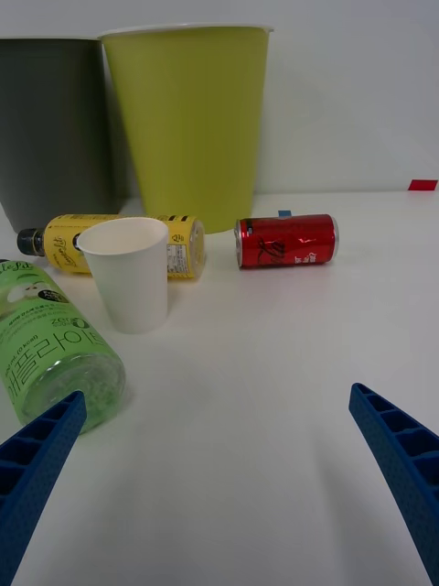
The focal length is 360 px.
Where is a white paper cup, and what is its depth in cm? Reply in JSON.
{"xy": [130, 267], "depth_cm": 26.5}
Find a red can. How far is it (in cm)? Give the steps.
Pixel: (296, 239)
Endpoints: (236, 243), (338, 237)
Size in the image = √((338 − 236)² + (243 − 237)²) = 102 px
Real size ≈ 10.6 cm
Distance from the camera = focal length × real size ÷ size in the image = 360 × 10.6 ÷ 102 = 37.4 cm
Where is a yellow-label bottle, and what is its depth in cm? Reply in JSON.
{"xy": [187, 239], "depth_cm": 34.6}
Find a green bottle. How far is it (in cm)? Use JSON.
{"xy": [45, 349], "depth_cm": 20.0}
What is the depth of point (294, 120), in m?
0.559
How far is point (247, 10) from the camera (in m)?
0.483
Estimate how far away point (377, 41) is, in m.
0.498
